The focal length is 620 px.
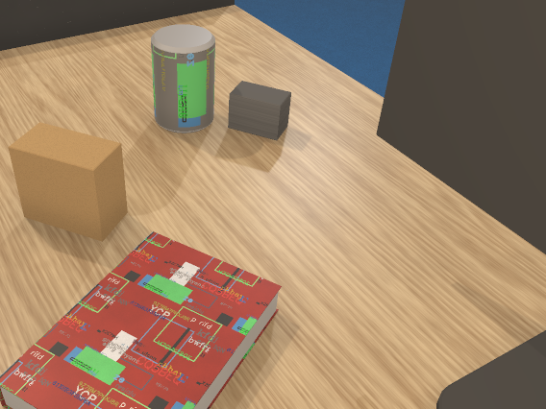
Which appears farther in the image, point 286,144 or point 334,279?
point 286,144

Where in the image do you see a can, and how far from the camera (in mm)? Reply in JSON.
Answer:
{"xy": [184, 77], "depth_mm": 693}

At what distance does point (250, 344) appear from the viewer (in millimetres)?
492

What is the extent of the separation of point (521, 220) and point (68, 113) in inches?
21.56

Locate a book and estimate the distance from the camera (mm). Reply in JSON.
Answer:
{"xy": [141, 352], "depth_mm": 445}

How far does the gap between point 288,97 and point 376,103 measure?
0.502 feet

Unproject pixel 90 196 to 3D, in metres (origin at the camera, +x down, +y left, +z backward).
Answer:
(-0.008, 0.165, -0.547)

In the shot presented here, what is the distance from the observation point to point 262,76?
0.876 metres

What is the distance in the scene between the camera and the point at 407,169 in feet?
2.349

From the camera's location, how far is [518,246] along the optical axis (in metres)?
0.624

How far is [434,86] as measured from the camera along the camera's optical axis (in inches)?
18.66

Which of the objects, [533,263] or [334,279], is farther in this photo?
[533,263]

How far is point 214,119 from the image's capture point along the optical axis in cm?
77.3

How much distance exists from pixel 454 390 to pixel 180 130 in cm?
42.8

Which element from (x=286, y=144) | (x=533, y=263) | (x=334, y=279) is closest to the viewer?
(x=334, y=279)

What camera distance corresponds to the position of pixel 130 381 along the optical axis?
1.394 feet

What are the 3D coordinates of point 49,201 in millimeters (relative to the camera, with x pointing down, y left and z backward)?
(-3, 213, -570)

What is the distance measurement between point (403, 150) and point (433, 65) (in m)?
0.079

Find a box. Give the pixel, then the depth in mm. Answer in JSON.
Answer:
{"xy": [70, 180], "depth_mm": 543}

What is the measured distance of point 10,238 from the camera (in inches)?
22.52
